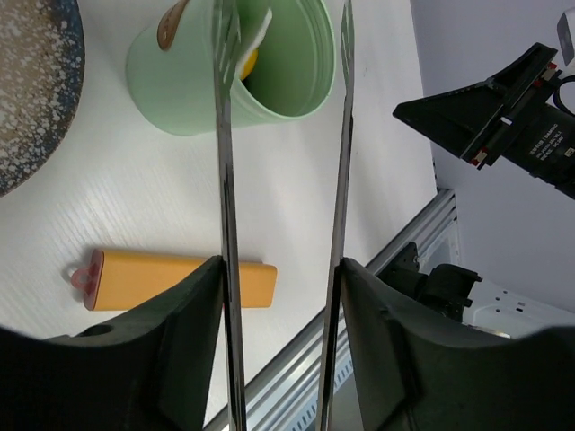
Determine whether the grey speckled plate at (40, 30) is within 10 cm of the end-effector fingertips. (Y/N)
N
